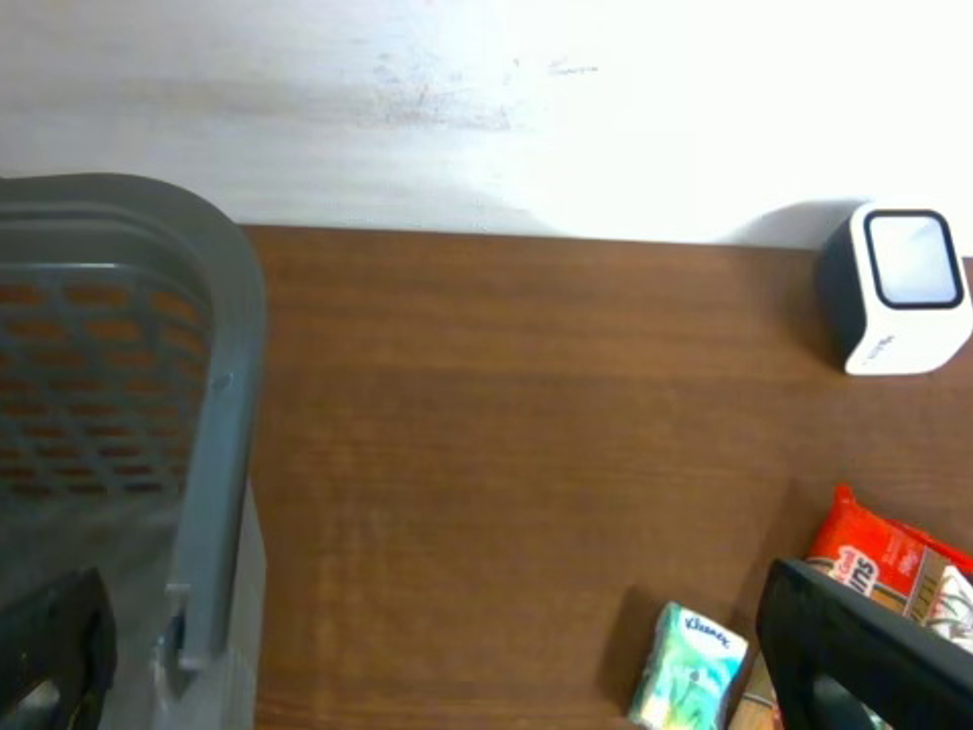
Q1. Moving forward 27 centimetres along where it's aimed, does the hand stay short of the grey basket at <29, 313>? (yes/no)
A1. No.

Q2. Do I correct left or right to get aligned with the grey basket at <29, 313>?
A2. Left.

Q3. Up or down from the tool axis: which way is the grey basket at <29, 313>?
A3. Down.

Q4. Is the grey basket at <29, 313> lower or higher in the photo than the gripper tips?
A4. Higher.

